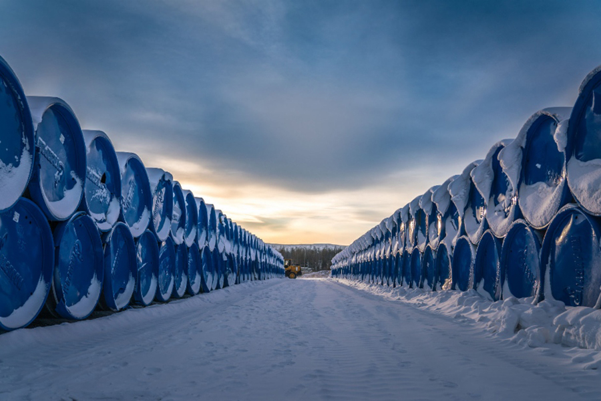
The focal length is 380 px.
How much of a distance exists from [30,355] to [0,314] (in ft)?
1.67

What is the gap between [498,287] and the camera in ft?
19.8

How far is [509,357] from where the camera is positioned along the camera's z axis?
3486mm

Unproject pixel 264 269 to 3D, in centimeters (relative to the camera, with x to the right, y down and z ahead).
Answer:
(-256, 495, 2716)

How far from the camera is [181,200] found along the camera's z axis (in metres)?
8.69

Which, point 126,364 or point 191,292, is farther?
point 191,292

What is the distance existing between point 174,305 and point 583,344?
6.42 m

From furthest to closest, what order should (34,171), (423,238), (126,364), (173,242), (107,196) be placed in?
1. (423,238)
2. (173,242)
3. (107,196)
4. (34,171)
5. (126,364)

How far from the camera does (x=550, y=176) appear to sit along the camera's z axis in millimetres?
4930

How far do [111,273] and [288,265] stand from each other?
135 ft

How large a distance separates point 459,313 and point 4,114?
6504 mm

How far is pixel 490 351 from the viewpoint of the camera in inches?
147

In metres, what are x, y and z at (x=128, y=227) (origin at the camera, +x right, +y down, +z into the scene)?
(-2.69, 0.42, 5.95)

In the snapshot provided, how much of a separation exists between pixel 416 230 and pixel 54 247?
9.68m

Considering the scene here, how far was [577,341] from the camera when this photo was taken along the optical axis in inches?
139

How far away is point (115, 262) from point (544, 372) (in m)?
5.56

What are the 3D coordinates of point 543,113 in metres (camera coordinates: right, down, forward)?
(3.21, -1.15, 5.00)

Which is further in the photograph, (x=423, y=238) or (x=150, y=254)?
(x=423, y=238)

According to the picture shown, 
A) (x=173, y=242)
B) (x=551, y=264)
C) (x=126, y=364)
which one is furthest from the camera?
(x=173, y=242)

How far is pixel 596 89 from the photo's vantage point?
13.0 feet

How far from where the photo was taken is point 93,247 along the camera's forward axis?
5082mm

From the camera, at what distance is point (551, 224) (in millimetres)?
4555
